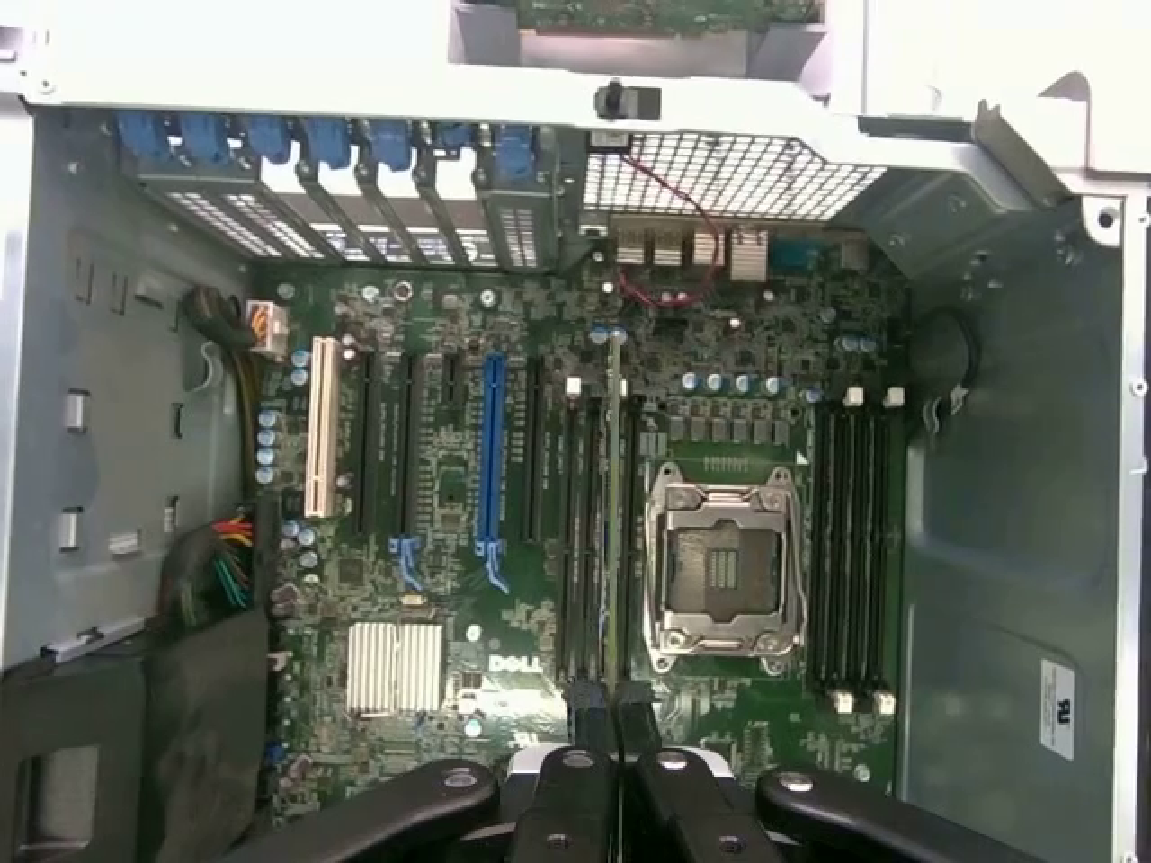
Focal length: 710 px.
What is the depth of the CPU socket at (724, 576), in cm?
34.9
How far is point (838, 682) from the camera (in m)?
0.34
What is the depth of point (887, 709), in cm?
33.3
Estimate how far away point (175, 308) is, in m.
0.28
